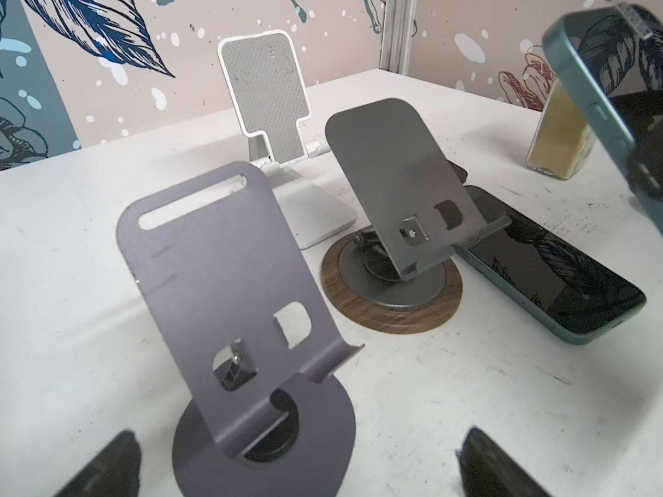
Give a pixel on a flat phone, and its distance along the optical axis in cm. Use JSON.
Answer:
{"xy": [551, 265], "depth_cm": 26.9}

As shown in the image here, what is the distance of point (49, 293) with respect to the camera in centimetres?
23.7

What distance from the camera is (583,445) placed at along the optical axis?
0.608 feet

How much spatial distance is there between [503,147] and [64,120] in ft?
1.708

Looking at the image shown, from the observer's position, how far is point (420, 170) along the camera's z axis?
220 millimetres

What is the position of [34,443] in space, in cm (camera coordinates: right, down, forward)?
(-14.3, 8.8, 16.6)

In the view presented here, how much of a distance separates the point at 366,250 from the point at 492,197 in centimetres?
13.6

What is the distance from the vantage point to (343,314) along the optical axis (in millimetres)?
238

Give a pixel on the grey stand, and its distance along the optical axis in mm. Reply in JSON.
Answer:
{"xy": [393, 181], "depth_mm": 211}

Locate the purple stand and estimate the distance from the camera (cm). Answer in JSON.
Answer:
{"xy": [227, 284], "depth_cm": 13.0}

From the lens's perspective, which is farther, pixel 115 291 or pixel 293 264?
pixel 115 291

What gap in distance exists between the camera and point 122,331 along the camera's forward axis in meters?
0.217

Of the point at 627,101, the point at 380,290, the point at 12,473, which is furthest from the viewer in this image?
the point at 380,290

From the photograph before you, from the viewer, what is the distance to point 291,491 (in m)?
0.160

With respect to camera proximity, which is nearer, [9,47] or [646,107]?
[646,107]

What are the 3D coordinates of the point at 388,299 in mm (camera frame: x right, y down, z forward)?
(34, 29, 235)

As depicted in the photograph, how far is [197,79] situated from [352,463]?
507mm

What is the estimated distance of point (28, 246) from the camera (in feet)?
0.894

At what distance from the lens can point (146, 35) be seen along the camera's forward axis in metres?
0.443

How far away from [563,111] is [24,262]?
1.534ft
